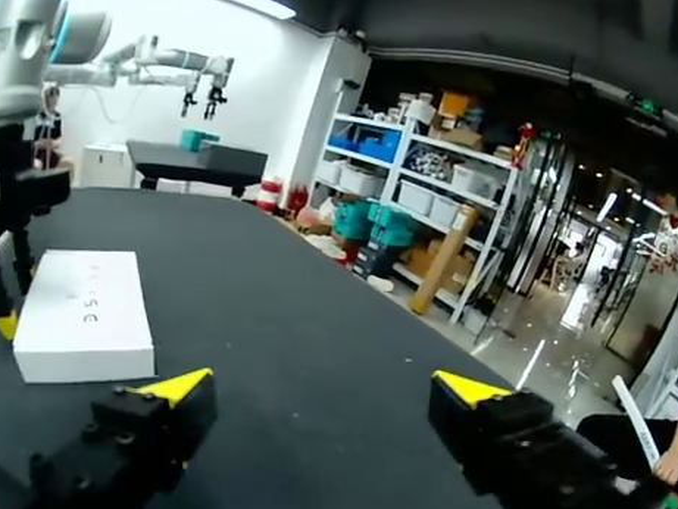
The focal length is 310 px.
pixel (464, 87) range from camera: 3.22 meters
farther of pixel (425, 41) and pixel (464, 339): pixel (425, 41)
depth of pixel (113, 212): 0.57 meters
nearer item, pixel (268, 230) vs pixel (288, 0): pixel (268, 230)
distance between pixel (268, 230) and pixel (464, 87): 3.62 meters
